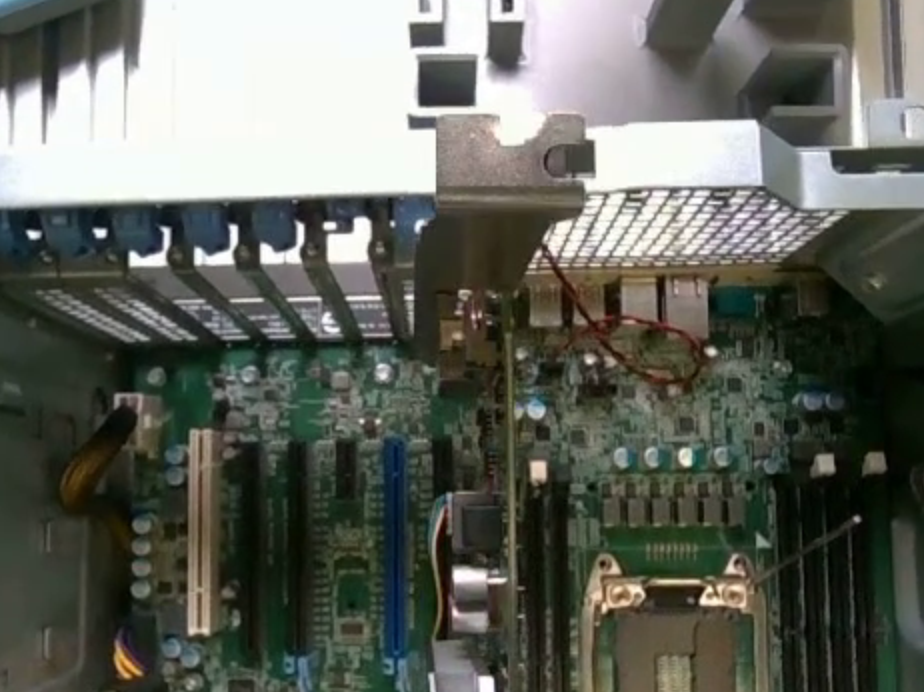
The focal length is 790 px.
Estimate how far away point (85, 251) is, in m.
0.234
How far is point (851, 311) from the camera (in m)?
0.324
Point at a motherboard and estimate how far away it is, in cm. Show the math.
Pixel: (709, 663)
Edge pixels: (133, 598), (886, 572)
Size in the image = √((886 - 133)² + (598 - 572)²) = 753 px
True size ≈ 31.7 cm
Depth = focal length × true size / size in the image = 790 × 31.7 / 753 = 33.3 cm
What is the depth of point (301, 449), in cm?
33.5
